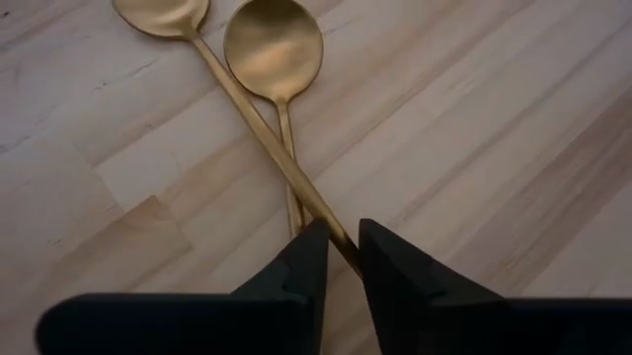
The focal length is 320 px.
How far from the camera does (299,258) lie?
0.074 meters

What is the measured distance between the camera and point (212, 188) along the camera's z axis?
0.118 meters

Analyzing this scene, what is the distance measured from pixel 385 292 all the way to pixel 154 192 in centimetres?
8.8

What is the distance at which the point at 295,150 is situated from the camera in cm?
12.3

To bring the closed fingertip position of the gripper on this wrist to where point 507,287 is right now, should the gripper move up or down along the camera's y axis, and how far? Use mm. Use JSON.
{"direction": "down", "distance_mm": 21}

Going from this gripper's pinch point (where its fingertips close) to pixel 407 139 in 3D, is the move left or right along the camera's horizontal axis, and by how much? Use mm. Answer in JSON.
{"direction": "right", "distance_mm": 26}

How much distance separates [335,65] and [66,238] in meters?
0.119

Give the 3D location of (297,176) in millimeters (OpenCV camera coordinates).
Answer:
(-7, -2, 115)

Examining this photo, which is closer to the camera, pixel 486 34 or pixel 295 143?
pixel 295 143

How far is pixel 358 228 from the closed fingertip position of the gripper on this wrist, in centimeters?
0.5

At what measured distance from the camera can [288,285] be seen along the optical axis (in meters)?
0.062

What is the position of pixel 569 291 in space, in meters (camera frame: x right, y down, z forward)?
(0.096, 0.043, 0.121)

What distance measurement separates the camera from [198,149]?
0.121 m

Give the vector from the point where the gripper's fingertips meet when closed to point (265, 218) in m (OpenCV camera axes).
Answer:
(-0.029, -0.005, 0.006)

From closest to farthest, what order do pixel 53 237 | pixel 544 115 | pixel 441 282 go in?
1. pixel 441 282
2. pixel 53 237
3. pixel 544 115

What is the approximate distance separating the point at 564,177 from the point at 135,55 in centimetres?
18.3

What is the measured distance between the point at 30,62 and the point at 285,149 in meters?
0.106

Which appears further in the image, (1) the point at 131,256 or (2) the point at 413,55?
(2) the point at 413,55

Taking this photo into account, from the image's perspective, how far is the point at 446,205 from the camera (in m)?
0.125

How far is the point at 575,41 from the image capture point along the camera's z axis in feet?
0.487

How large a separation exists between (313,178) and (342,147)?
0.017 meters

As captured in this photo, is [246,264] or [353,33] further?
[353,33]

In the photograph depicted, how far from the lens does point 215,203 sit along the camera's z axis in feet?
0.384

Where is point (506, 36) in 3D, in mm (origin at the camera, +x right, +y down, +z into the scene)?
(87, -66, 146)

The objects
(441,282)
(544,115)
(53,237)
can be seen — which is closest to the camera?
(441,282)

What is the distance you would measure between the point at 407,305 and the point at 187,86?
0.368 feet

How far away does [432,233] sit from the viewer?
122 millimetres
